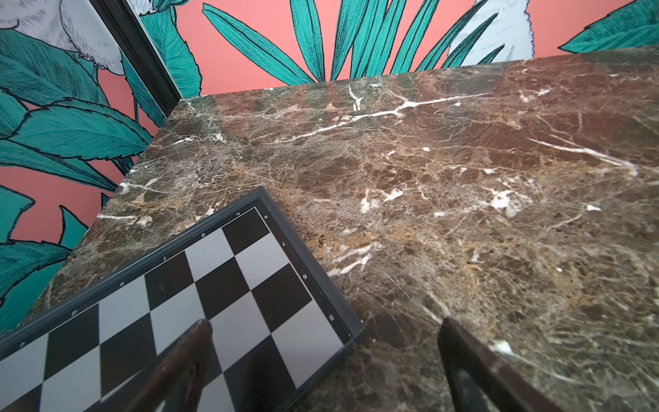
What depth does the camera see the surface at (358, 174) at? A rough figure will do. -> 24 cm
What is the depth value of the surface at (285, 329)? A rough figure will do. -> 12 cm
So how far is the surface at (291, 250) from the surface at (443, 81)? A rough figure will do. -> 32 cm
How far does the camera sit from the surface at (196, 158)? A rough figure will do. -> 29 cm
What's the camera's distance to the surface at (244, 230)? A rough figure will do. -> 17 cm
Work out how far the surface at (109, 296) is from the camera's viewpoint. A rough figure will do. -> 15 cm
